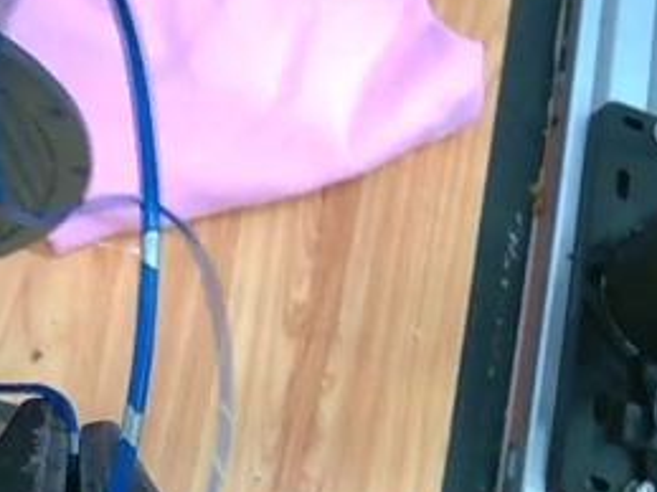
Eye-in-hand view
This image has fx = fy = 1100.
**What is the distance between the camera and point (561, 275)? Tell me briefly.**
Estimated at 52.5 cm.

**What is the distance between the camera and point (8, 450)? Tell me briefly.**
Estimated at 11.8 cm.

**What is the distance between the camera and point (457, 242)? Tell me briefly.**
Estimated at 51.6 cm.

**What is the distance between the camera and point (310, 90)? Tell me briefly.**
Estimated at 48.0 cm.

